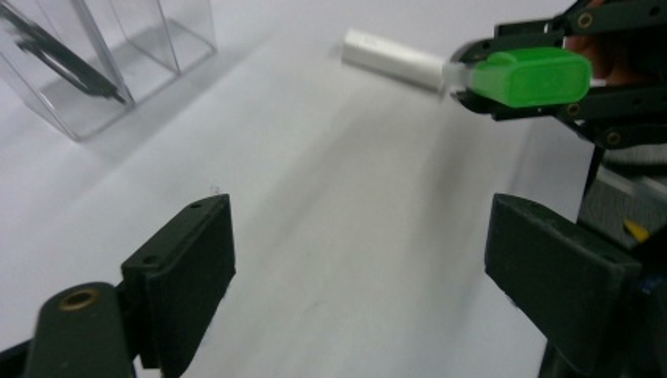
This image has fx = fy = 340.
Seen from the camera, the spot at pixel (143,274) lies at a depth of 6.1 cm.
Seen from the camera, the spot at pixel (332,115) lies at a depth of 26.3 cm.
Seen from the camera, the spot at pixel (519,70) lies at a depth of 13.0 cm.
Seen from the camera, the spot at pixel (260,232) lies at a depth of 20.8 cm.
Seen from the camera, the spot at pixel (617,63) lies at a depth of 17.1 cm.
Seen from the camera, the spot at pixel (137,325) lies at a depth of 6.4 cm.
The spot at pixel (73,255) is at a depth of 18.5 cm.
